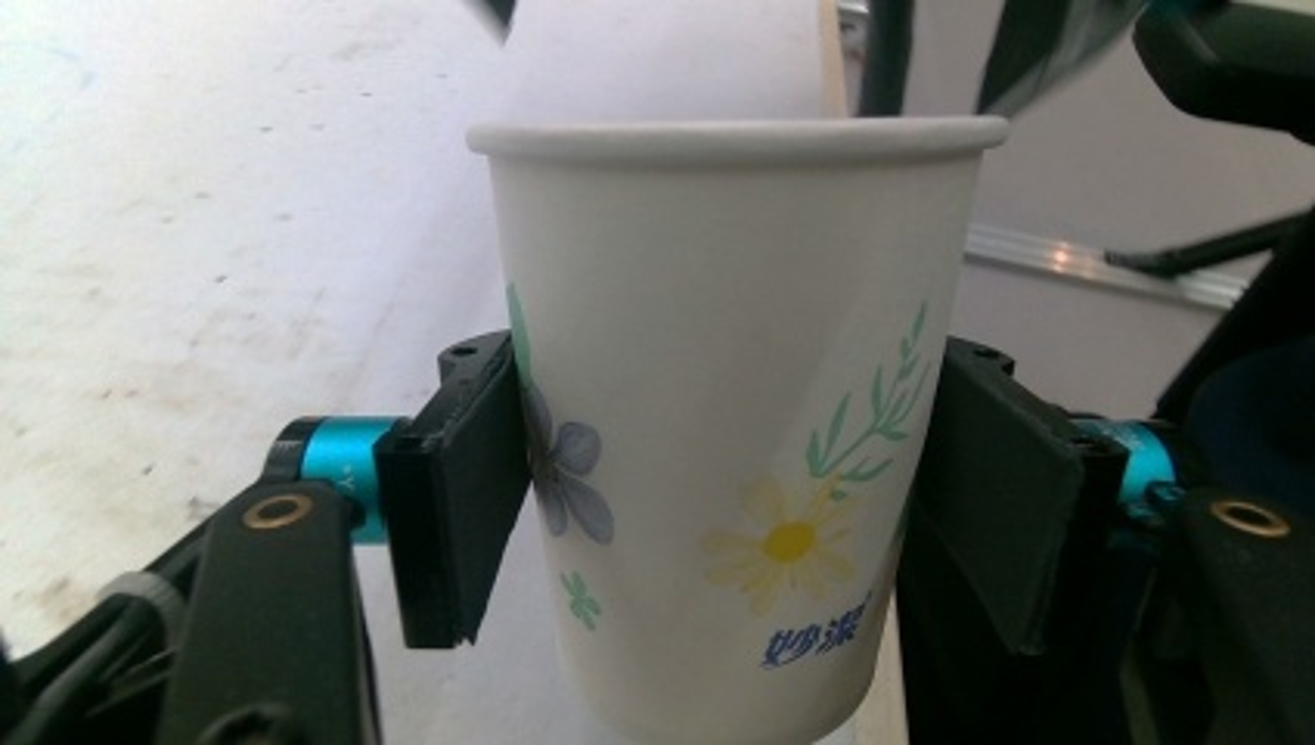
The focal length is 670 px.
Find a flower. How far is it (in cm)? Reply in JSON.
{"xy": [780, 557], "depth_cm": 8.2}
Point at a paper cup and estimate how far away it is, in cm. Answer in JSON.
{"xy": [733, 252], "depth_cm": 6.6}
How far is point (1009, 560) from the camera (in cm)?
7.9
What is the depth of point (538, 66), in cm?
30.6
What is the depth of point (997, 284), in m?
1.139
